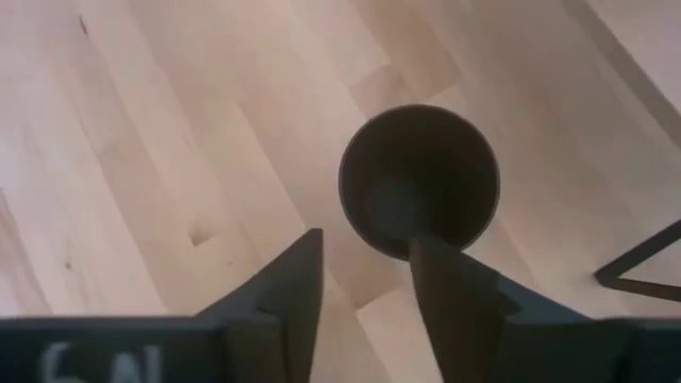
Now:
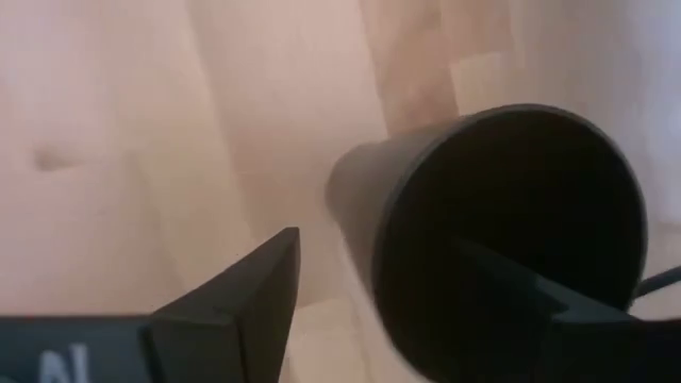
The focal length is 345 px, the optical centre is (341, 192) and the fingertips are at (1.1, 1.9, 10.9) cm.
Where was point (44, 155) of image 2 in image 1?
[195, 236]
